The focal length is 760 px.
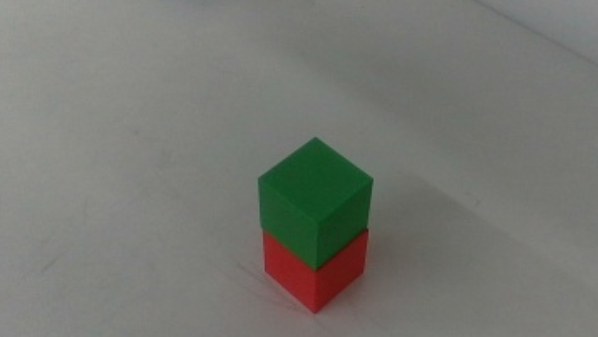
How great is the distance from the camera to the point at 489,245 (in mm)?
552

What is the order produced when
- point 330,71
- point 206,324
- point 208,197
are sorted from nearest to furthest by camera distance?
point 206,324, point 208,197, point 330,71

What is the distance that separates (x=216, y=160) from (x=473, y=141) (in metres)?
0.207

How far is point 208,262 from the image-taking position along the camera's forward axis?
1.768 ft

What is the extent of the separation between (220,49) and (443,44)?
198 millimetres

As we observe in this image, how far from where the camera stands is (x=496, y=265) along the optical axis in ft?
1.776

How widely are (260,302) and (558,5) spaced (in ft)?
1.343

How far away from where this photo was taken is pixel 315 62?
2.164 ft

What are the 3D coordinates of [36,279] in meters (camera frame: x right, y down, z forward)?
(-0.179, 0.076, 0.530)

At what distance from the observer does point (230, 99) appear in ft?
2.076

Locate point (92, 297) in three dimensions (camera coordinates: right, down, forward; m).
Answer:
(-0.138, 0.087, 0.521)

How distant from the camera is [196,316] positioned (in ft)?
1.680

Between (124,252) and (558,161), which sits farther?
(558,161)

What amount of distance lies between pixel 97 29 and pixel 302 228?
332mm

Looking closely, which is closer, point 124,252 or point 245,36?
point 124,252

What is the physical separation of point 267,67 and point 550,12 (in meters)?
0.280

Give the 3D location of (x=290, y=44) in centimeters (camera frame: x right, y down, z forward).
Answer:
(-0.7, -10.9, 67.4)

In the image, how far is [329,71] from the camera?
65.4 cm

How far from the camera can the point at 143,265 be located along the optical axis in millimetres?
537

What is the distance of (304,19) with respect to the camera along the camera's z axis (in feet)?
2.282

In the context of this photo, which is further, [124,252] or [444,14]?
[444,14]

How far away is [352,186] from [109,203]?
20.8 cm

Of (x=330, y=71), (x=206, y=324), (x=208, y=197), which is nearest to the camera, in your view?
(x=206, y=324)
